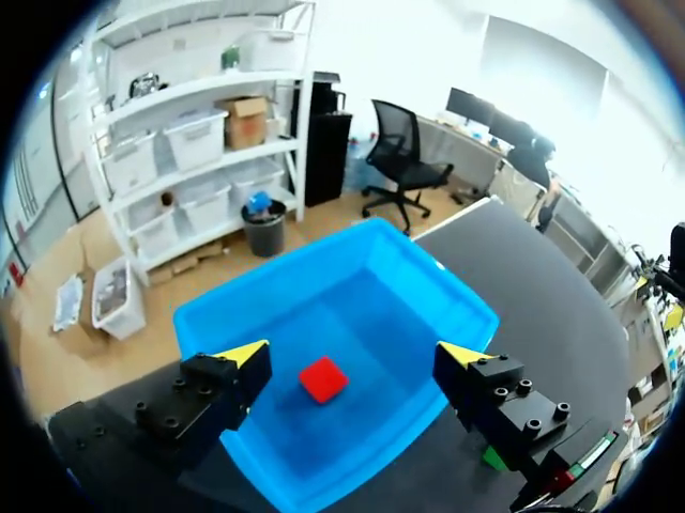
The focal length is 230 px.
Out of the red cube at column 321, row 379 and the box at column 447, row 296, the one further from the camera is the box.
Seen from the camera, the point at column 457, row 352 lies at a depth of 0.083 metres.
The distance from the camera to the point at column 264, row 133 is 0.958 metres.
The camera depth at the point at column 384, row 193 is 1.788 metres.
